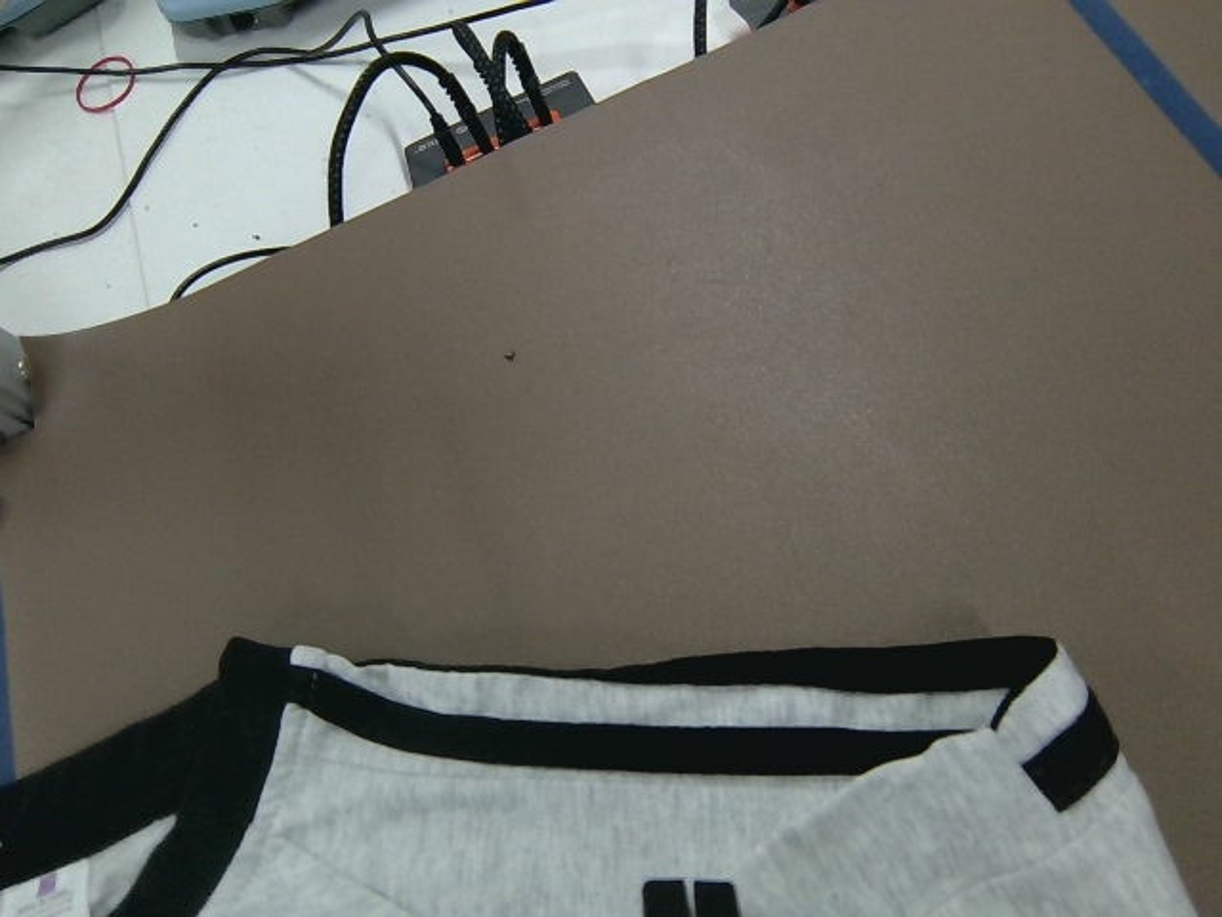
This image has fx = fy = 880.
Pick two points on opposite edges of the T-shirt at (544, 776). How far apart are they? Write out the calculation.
Actual span ≈ 28.8 cm
Opposite edges: (29, 776), (1133, 776)
Span in the image = 1133 - 29 = 1104 px
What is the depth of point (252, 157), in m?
0.481
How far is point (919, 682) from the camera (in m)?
0.217
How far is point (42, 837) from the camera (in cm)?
24.8
